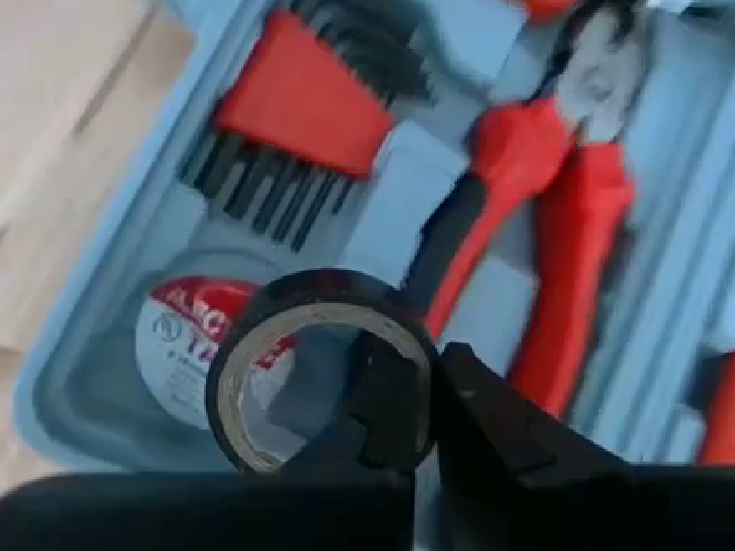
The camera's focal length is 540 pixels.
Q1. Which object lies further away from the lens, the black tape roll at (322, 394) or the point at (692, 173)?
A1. The point at (692, 173)

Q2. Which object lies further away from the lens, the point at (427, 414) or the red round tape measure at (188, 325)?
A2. The red round tape measure at (188, 325)

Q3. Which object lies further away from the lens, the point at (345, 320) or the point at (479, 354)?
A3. The point at (479, 354)

